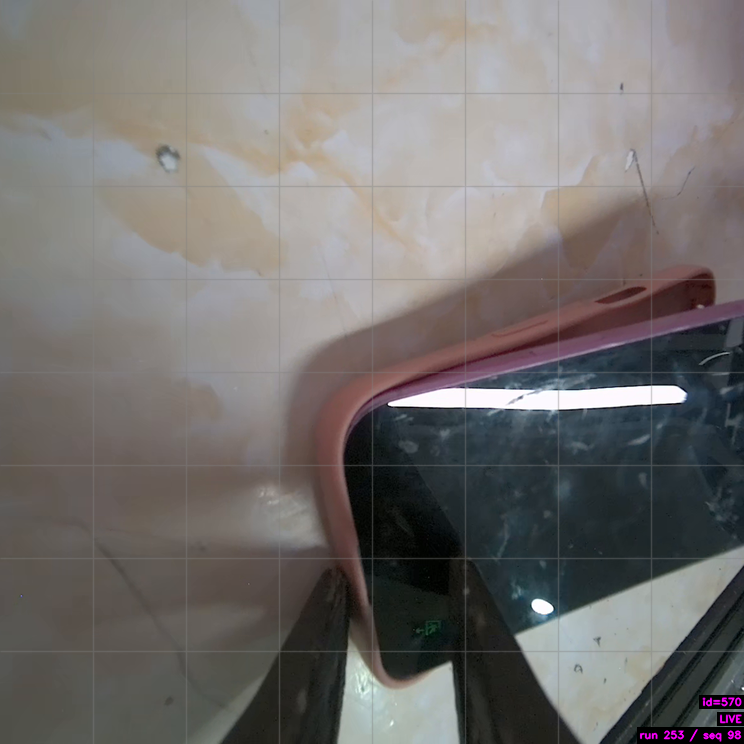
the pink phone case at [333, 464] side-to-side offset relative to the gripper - Left 1.2cm.
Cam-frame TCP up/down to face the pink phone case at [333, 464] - Up.
